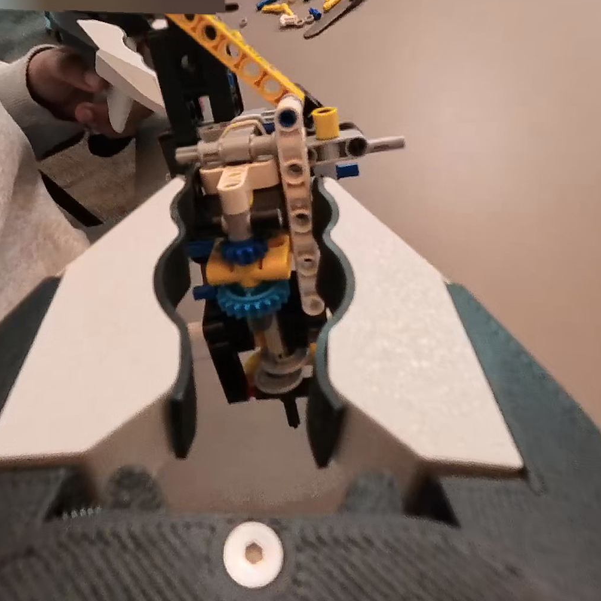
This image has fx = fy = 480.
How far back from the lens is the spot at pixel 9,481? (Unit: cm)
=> ~6.2 cm
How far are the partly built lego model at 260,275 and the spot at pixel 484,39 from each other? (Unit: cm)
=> ~29.0 cm
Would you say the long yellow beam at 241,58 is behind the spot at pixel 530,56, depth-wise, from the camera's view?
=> No
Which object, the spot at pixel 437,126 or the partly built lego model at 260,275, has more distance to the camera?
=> The spot at pixel 437,126
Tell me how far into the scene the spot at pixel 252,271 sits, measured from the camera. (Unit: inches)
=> ~5.3 in
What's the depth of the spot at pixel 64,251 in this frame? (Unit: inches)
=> ~11.6 in
